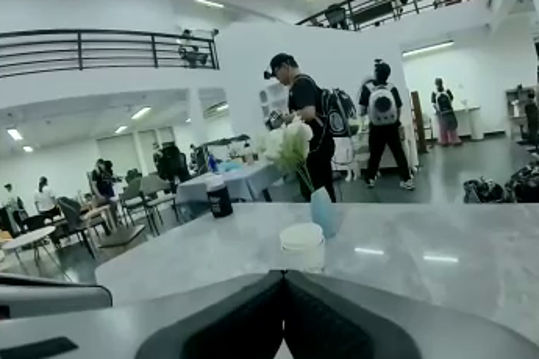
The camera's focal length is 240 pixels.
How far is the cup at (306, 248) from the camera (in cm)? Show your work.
Real span ~ 6.9 cm
Edge pixels: (281, 248), (324, 248)
Span in pixels = 324 - 281 = 43 px
Depth = focal length * real span / span in pixels = 240 * 6.9 / 43 = 38.5 cm
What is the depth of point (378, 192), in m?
2.76
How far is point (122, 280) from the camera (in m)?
0.49
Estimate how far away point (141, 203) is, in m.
3.01
